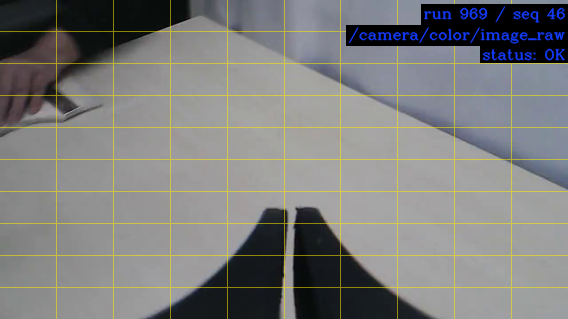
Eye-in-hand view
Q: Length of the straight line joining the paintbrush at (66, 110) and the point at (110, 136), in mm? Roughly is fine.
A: Straight line: 99 mm.
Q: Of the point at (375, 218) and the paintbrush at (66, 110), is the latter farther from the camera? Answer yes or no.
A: yes
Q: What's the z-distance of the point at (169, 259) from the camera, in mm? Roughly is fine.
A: I'd say 484 mm.
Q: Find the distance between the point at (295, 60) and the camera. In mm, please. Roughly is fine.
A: Estimated at 878 mm.
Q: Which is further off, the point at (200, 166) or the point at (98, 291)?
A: The point at (200, 166) is further away.
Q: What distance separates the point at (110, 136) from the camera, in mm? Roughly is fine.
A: Approximately 649 mm.
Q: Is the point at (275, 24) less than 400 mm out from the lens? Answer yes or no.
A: no
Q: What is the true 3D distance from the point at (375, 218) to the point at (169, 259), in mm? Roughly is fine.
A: That's roughly 278 mm.
